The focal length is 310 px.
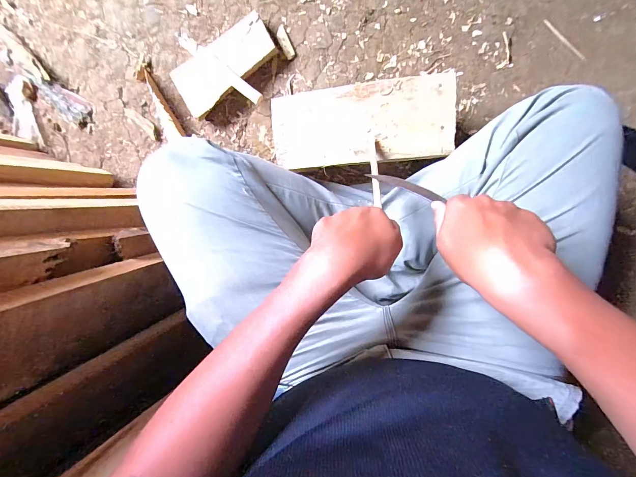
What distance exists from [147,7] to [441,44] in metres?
0.56

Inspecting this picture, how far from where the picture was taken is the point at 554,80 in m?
0.55

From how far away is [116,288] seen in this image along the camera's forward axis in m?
0.45

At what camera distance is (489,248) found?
255 millimetres

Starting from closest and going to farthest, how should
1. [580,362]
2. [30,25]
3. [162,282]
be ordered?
[580,362] → [162,282] → [30,25]

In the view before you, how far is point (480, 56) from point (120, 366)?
0.80m

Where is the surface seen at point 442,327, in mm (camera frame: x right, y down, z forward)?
(152, 108, 382)

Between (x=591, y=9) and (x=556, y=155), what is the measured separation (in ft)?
1.36

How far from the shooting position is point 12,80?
0.64 meters

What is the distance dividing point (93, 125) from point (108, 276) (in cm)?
39.8

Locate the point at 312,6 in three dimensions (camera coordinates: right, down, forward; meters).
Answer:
(-0.011, -0.426, 0.575)

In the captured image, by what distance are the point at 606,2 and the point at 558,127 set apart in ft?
1.32

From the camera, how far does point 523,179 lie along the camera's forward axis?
36.0 cm

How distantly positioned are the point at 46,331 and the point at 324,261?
35.8cm

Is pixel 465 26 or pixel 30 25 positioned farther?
pixel 30 25

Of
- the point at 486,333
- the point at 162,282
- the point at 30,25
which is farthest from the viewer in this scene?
the point at 30,25

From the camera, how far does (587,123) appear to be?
0.34 metres

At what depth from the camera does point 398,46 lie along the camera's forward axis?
1.870 feet

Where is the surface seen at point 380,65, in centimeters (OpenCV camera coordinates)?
(11.6, -32.0, 57.9)

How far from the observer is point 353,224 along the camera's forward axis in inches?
12.19

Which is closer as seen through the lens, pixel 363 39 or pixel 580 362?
pixel 580 362

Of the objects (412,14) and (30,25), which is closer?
(412,14)

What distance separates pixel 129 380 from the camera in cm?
50.6
